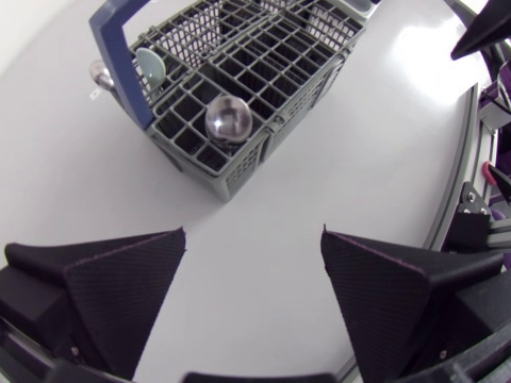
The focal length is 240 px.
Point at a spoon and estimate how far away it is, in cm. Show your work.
Location: (228, 118)
Edges: (228, 96), (228, 145)
Span in pixels = 145 - 96 = 49 px
Real span: about 3.0 cm
Distance = focal length * real span / span in pixels = 240 * 3.0 / 49 = 14.7 cm
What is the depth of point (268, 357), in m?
0.219
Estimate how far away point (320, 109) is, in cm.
30.4
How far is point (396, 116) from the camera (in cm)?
31.4
